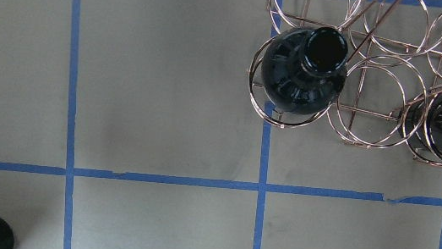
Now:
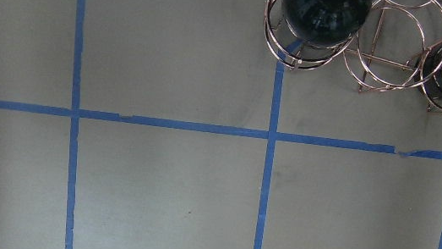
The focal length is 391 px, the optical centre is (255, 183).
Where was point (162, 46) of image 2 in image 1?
[153, 105]
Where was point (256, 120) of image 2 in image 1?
[246, 173]
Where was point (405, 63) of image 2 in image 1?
[388, 114]
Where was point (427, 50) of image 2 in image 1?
[407, 105]
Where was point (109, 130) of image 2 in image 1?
[103, 187]
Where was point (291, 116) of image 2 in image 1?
[280, 168]
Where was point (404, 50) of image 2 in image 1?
[387, 102]
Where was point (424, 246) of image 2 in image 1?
out of view
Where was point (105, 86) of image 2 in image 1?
[98, 146]
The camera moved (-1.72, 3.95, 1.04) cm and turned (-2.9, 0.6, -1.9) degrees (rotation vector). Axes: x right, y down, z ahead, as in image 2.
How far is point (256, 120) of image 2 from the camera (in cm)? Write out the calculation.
Match in image 1: (246, 173)
Lens distortion: small
Corrected for the turn = (246, 173) rotated by (2.9, -0.6, 1.9) degrees = (243, 153)
Disparity in y = 153 - 120 = 33 px
Pixels from centre = 153 - 183 = -30 px
Depth = (focal length · move down - pixels from centre · move ahead) / disparity = (391 · 3.95 - (-30) · 1.04) / 33 = (1544.45 - (-31.2)) / 33 = 1575.65 / 33 = 47.7 cm
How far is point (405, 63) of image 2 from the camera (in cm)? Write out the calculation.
Match in image 1: (388, 114)
Lens distortion: small
Corrected for the turn = (388, 114) rotated by (2.9, -0.6, 1.9) degrees = (387, 98)
Disparity in y = 98 - 63 = 35 px
Pixels from centre = 98 - 183 = -85 px
Depth = (focal length · move down - pixels from centre · move ahead) / disparity = (391 · 3.95 - (-85) · 1.04) / 35 = (1544.45 - (-88.4)) / 35 = 1632.85 / 35 = 46.7 cm
